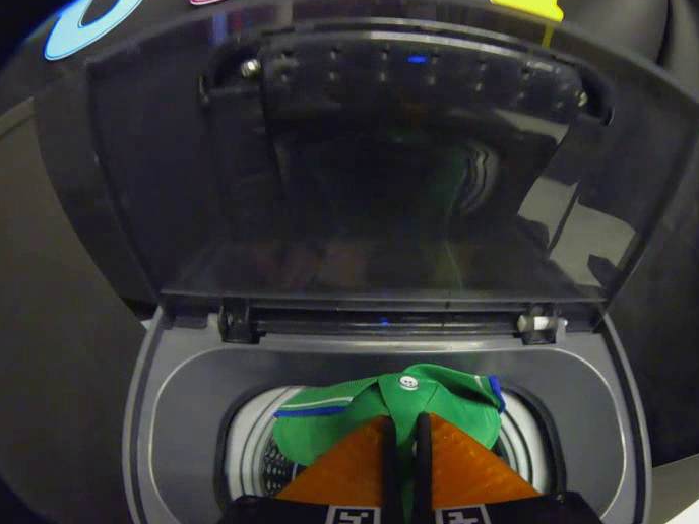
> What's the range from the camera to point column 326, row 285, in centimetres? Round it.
26 centimetres.
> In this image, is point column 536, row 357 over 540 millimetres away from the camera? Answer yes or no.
No.
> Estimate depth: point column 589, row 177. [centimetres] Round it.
17 centimetres.
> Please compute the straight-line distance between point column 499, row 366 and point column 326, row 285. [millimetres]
175 millimetres.
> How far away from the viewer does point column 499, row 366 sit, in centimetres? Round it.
26 centimetres.
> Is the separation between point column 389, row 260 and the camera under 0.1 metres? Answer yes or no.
No.
